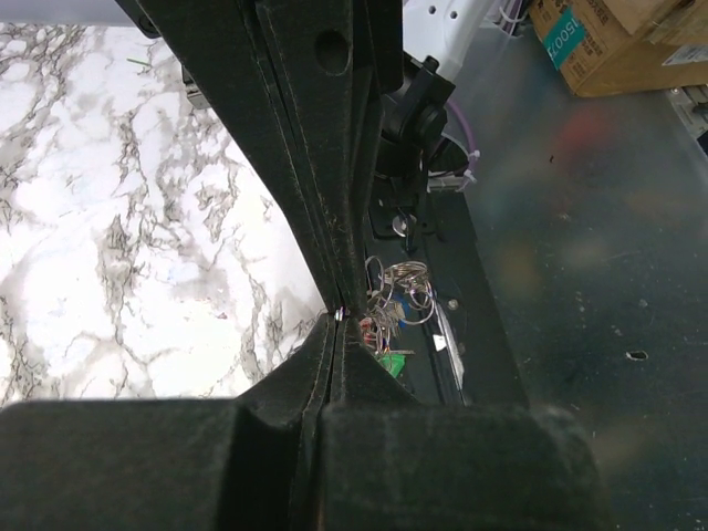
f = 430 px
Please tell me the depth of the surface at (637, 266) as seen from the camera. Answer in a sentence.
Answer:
The surface at (637, 266) lies at roughly 49.3 cm from the camera.
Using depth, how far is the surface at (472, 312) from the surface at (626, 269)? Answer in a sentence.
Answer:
distance from the surface at (472, 312) to the surface at (626, 269) is roughly 20.3 cm
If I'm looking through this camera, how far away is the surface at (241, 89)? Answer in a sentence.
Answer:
Seen from the camera, the surface at (241, 89) lies at a depth of 10.2 cm.
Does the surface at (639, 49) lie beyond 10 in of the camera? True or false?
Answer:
true
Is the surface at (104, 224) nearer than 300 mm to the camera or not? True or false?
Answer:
false
